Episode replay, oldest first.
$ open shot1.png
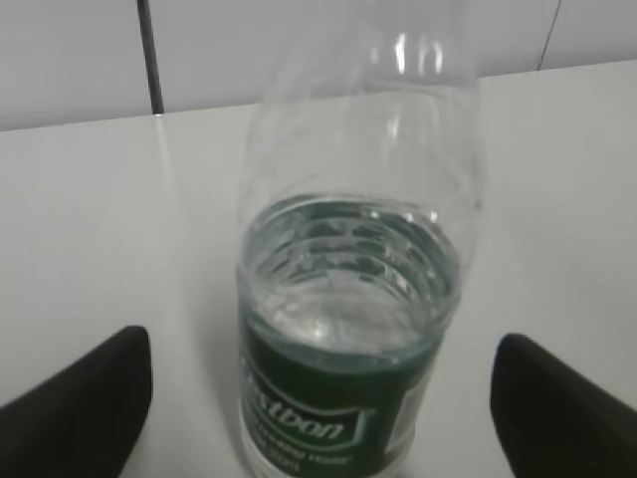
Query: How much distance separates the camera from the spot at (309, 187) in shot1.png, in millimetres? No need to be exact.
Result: It's about 299 mm away.
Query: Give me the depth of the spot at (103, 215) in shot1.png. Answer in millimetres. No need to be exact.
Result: About 263 mm.
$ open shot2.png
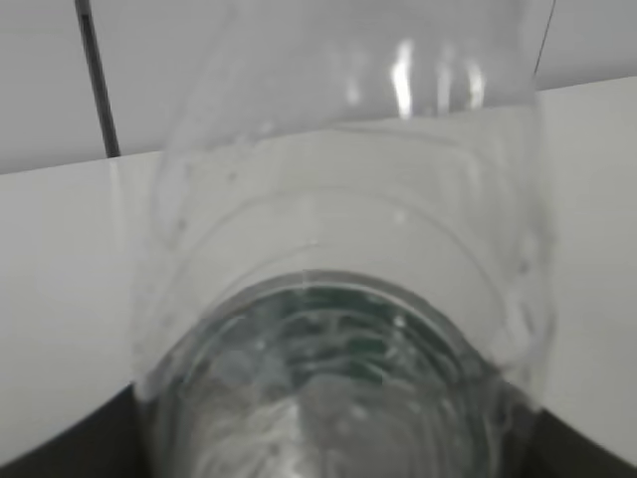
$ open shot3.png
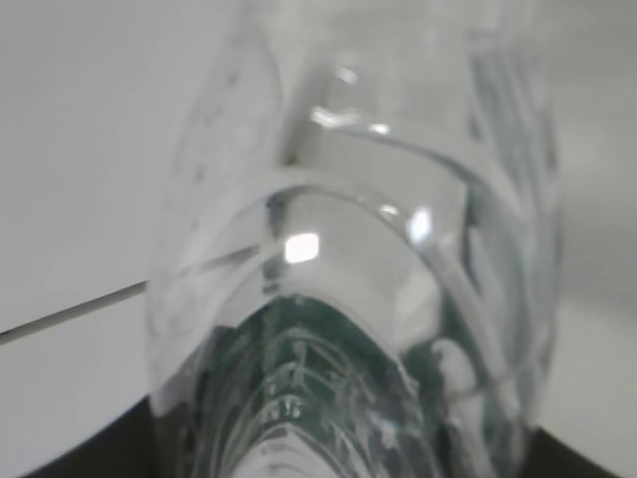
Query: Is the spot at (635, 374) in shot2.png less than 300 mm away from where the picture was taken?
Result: Yep
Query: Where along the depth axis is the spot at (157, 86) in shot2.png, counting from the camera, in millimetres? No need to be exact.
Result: Around 317 mm.
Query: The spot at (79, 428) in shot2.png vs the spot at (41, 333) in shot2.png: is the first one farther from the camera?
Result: Nope
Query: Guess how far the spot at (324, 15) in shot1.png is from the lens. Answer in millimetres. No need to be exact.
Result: Depth: 392 mm.
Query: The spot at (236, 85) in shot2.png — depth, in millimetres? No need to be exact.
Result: Somewhere near 343 mm.
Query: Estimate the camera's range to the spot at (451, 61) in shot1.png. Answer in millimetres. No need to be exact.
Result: 482 mm, roughly.
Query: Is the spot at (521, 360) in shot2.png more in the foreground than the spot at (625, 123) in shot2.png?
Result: Yep
